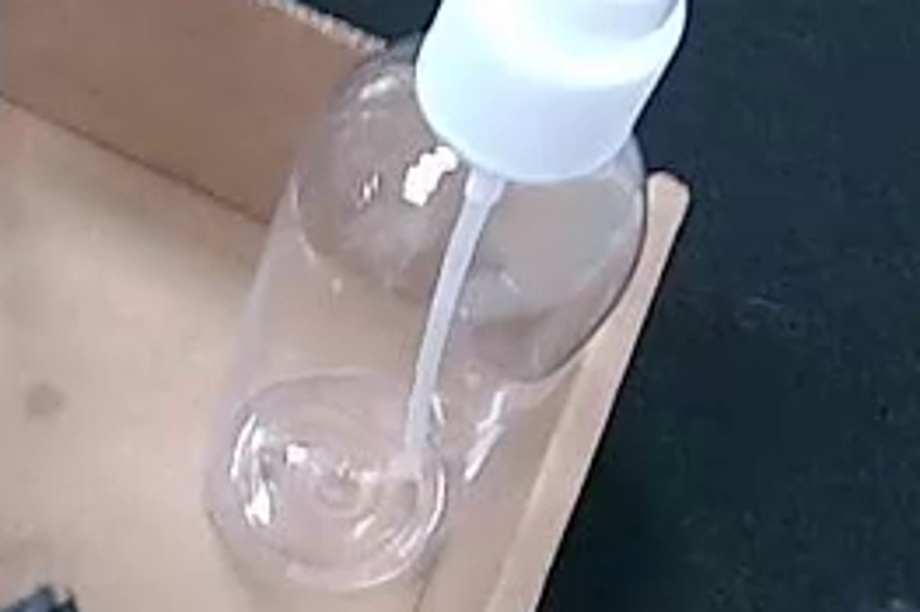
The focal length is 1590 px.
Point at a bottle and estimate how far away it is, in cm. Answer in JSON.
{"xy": [449, 253], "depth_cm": 17.0}
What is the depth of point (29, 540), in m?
0.241
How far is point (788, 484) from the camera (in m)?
0.265
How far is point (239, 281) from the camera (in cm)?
26.5
